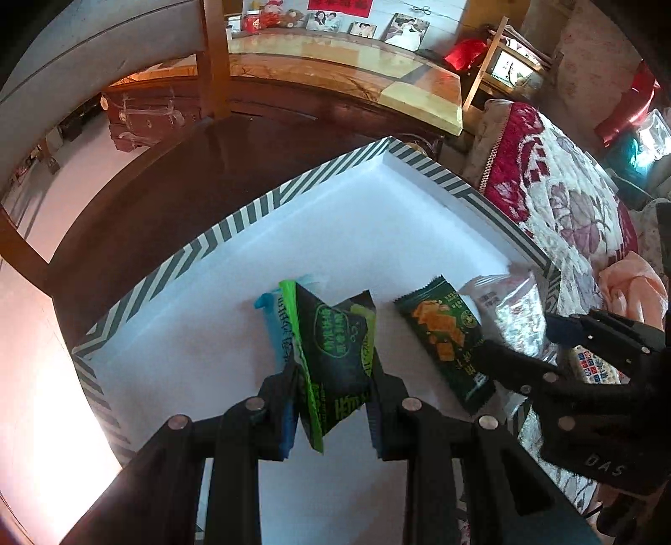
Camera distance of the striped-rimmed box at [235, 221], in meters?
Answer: 0.154 m
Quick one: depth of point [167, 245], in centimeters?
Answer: 17.6 cm
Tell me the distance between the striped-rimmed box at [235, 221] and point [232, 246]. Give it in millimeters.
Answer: 20 mm
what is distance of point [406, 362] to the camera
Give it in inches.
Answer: 6.1 in
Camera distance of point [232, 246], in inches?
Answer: 6.6 in
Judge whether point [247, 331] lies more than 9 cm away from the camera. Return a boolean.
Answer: True
